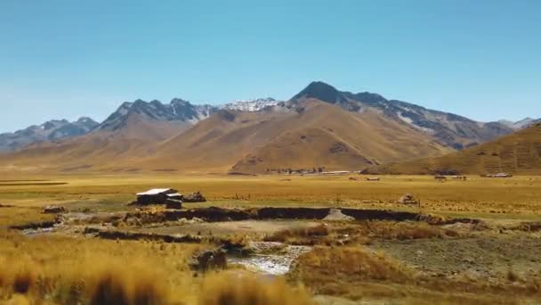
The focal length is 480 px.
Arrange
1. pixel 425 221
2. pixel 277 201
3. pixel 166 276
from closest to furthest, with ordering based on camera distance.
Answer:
1. pixel 166 276
2. pixel 425 221
3. pixel 277 201

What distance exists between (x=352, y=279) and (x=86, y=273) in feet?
38.5

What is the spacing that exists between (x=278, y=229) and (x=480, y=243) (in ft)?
53.0

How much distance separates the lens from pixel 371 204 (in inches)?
2285

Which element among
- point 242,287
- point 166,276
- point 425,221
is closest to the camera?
point 242,287

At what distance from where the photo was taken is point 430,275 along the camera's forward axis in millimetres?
22594

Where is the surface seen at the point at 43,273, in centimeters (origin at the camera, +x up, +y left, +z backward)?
(-388, 733, -1554)

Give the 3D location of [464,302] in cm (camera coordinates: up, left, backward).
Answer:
(-528, -682, -1698)

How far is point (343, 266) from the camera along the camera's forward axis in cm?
2398

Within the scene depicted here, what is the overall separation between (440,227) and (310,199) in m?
29.6

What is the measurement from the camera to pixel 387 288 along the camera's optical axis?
63.2ft

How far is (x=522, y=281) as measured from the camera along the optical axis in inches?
833

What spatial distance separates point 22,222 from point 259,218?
22.3 meters

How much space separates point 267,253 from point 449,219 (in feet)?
65.2

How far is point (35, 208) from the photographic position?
58.0 m

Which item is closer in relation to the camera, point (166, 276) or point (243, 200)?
point (166, 276)

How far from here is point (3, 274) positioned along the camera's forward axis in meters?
14.9

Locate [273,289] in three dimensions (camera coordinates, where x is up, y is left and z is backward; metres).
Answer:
(-3.56, -0.08, -12.57)

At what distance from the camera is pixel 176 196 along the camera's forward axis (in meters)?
61.7

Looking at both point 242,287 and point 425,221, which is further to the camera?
point 425,221

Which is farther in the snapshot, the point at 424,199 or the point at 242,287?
the point at 424,199

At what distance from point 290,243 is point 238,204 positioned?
25199 mm

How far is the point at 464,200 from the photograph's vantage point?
66438 millimetres
